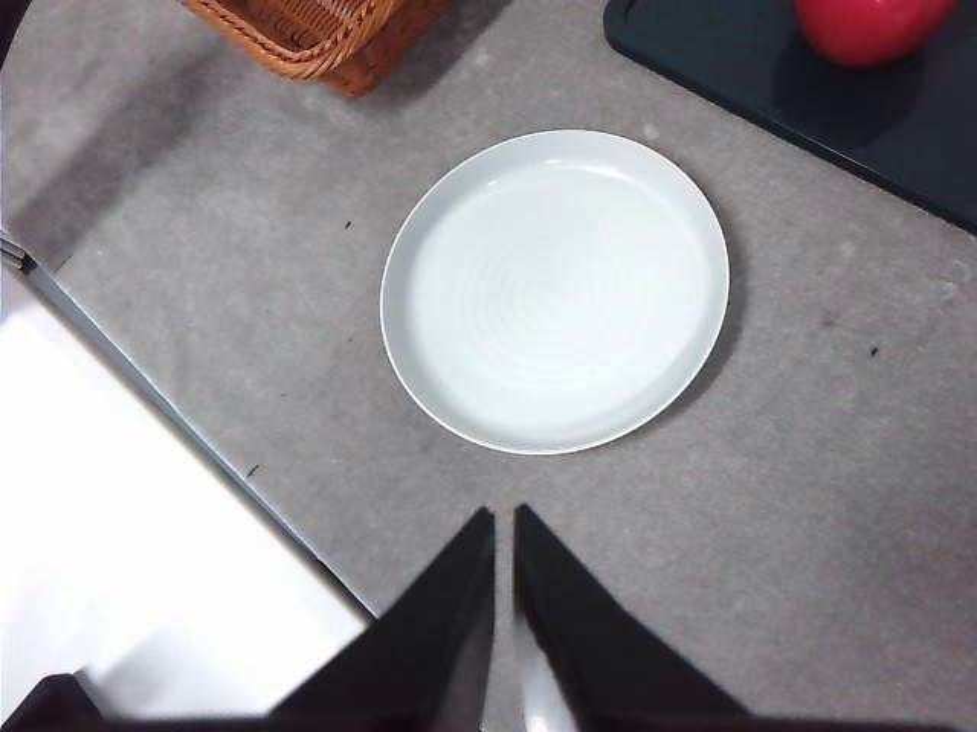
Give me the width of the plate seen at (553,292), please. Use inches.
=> About 7.3in
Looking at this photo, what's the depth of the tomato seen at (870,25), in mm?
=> About 329mm
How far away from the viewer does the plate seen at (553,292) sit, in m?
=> About 0.376m
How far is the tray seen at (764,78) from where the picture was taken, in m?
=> About 0.384m
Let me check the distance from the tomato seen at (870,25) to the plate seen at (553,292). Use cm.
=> About 19.7cm
